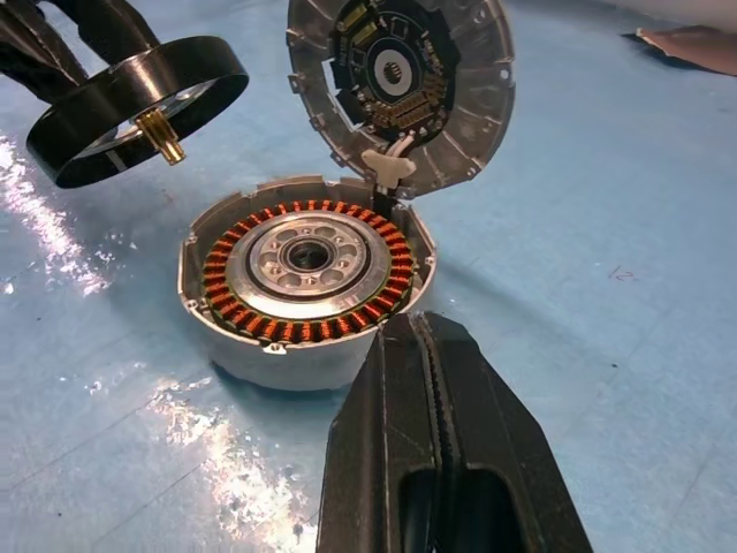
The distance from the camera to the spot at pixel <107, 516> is 0.14 metres.
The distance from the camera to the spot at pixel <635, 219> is 0.24 metres.
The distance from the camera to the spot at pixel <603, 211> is 0.24 metres.
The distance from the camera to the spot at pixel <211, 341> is 0.15 metres.
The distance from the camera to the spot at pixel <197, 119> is 0.22 metres.
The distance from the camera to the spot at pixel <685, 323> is 0.19 metres.
